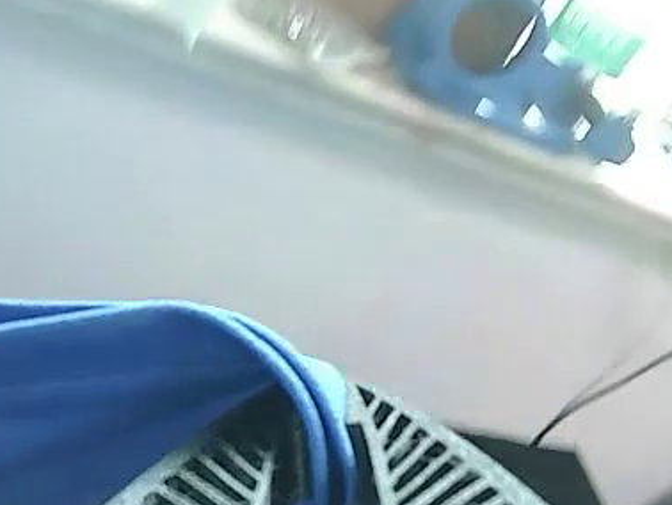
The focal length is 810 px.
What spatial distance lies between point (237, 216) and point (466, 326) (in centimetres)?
20.4

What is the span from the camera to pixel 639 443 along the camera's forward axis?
0.741 m

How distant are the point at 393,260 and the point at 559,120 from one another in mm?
145

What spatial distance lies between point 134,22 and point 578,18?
0.306 m

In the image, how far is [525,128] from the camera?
50.7 centimetres

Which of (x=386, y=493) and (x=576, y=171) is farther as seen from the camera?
(x=576, y=171)

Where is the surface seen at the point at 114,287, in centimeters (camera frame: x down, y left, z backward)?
(2.3, 14.5, -53.7)

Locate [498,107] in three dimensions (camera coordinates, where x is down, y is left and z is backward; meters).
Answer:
(-0.091, -0.102, -0.503)

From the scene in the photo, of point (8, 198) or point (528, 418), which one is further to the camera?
point (528, 418)

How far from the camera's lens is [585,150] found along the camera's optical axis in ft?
1.733

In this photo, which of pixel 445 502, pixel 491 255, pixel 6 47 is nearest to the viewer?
pixel 445 502

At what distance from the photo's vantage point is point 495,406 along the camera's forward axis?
67.6 centimetres

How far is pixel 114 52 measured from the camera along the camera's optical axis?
43.2cm

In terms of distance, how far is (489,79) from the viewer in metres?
0.503

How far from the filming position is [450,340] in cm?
61.8

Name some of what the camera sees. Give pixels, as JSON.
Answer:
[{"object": "blue shirt", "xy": [22, 431]}]

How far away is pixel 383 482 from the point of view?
10.3 cm

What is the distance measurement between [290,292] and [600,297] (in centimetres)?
23.9
